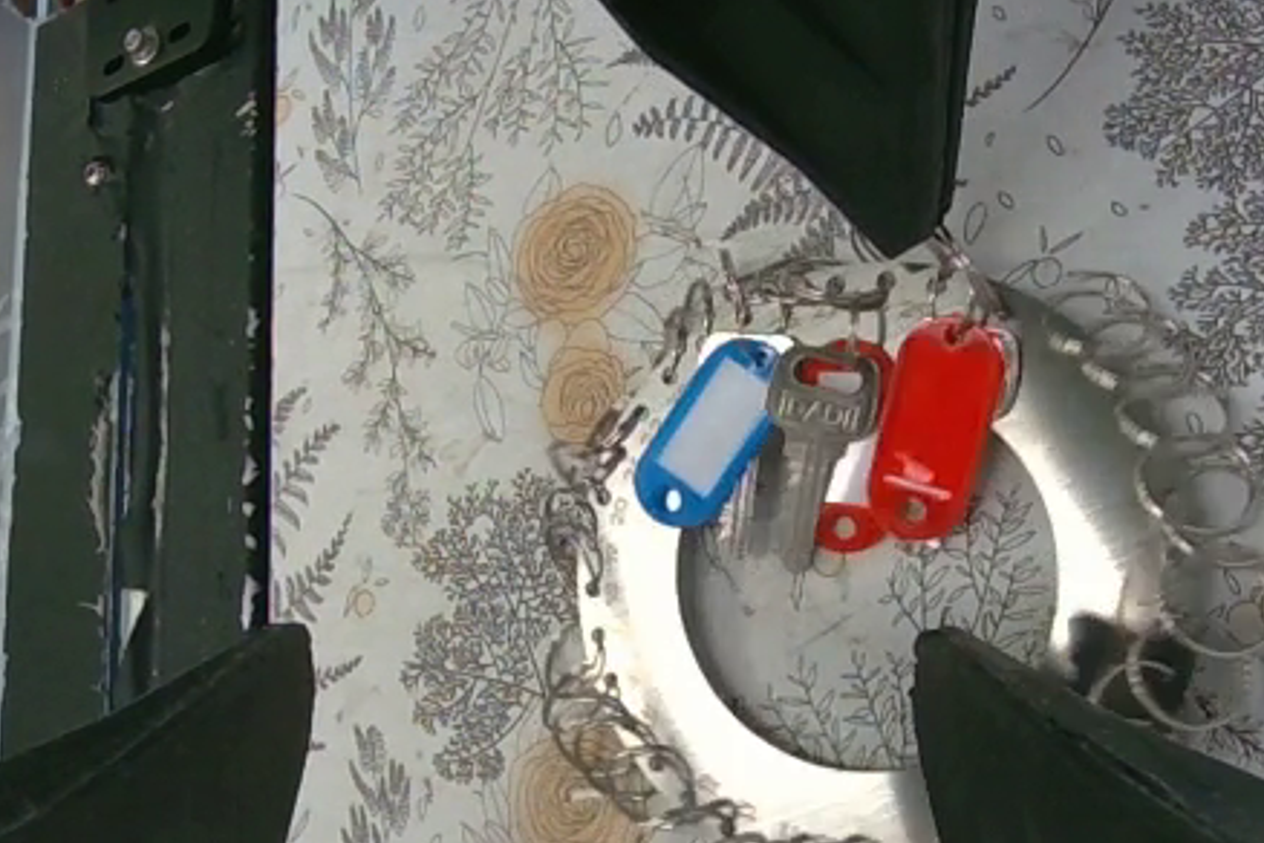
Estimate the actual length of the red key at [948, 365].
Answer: Around 4.8 cm.
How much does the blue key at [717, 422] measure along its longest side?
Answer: Around 4.9 cm.
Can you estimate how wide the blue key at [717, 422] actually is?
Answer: Around 2.3 cm.
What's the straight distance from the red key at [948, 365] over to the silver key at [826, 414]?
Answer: Around 2.9 cm.
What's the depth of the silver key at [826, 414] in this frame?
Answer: Around 25.3 cm.
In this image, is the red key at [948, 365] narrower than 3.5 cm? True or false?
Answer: True.
